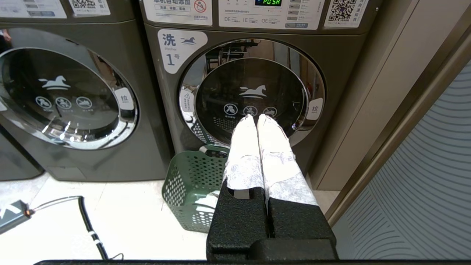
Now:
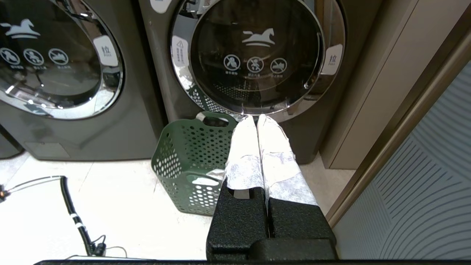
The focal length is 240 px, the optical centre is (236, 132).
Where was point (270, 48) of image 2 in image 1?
[262, 99]
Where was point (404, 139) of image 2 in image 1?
[361, 191]
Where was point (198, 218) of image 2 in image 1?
[200, 235]
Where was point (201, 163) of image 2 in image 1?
[203, 185]
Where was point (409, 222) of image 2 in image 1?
[365, 253]
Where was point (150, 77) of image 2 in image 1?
[160, 116]
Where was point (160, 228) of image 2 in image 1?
[168, 244]
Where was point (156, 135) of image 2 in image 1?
[164, 162]
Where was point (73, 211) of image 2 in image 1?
[91, 229]
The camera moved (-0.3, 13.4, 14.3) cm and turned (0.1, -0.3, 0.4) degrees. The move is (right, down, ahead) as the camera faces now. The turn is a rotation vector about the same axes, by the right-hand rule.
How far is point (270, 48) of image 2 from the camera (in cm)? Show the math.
Match in image 1: (262, 99)
Lens distortion: small
Corrected for the turn = (262, 99) rotated by (-0.1, 0.3, -0.4) degrees = (263, 99)
Parallax in y = 99 - 48 = 51 px
Pixels from centre = 99 - 132 = -33 px
Depth = (focal length × move down - pixels from centre × move ahead) / parallax = (240 × 13.4 - (-33) × 14.3) / 51 = (3216 - (-471.9)) / 51 = 3687.9 / 51 = 72.3 cm
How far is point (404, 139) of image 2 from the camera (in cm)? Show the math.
Match in image 1: (361, 191)
Lens distortion: small
Corrected for the turn = (361, 191) rotated by (-0.1, 0.3, -0.4) degrees = (363, 191)
Parallax in y = 191 - 139 = 52 px
Pixels from centre = 191 - 132 = 59 px
Depth = (focal length × move down - pixels from centre × move ahead) / parallax = (240 × 13.4 - 59 × 14.3) / 52 = (3216 - 843.7) / 52 = 2372.3 / 52 = 45.6 cm
